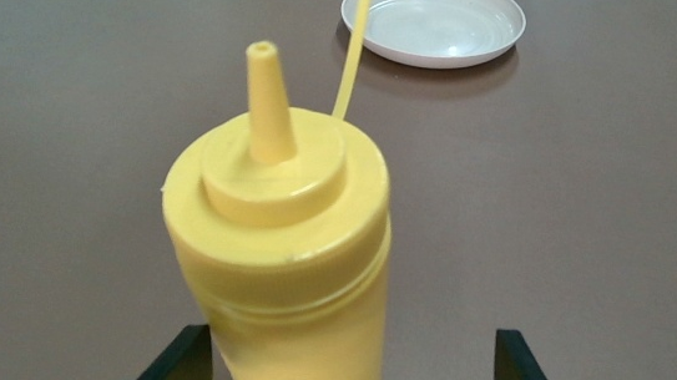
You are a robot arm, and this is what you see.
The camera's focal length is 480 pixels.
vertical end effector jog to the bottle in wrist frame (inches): up by 1.5
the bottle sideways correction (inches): left by 0.5
